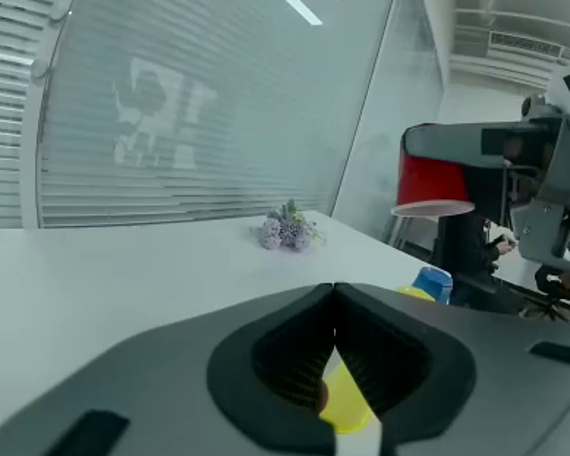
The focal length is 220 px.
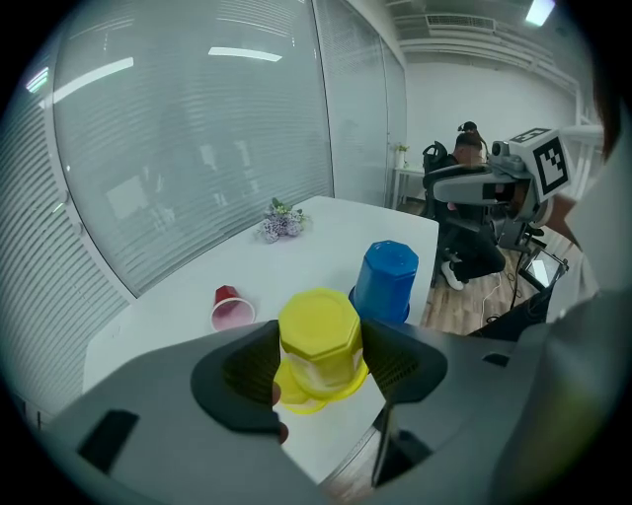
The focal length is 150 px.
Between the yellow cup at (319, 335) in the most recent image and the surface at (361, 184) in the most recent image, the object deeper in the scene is the surface at (361, 184) in the most recent image.
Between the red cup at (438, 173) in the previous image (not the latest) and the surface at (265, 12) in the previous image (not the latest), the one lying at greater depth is the surface at (265, 12) in the previous image (not the latest).
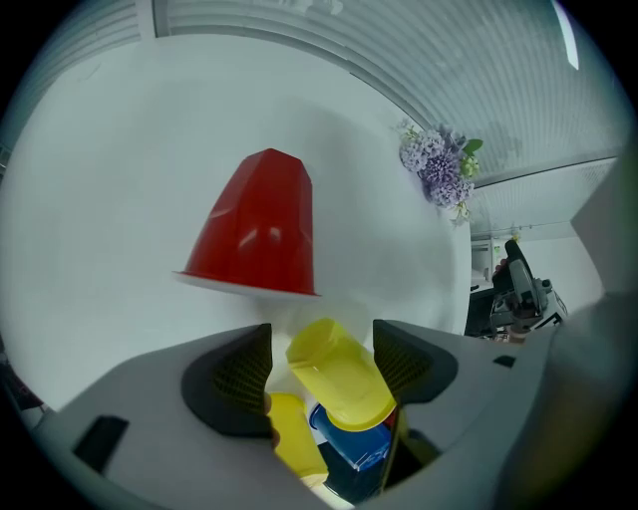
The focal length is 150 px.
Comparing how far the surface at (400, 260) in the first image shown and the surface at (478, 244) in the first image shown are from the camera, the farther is the surface at (478, 244) in the first image shown.
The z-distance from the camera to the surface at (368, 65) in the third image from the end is 80.5 cm.
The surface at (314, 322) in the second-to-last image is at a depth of 7.0 cm.
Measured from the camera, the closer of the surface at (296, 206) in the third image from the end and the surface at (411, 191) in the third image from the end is the surface at (411, 191) in the third image from the end.
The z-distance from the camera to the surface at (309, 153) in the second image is 66.8 cm.
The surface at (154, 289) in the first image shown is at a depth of 33.7 cm.
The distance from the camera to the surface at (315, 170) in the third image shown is 13.5 cm.
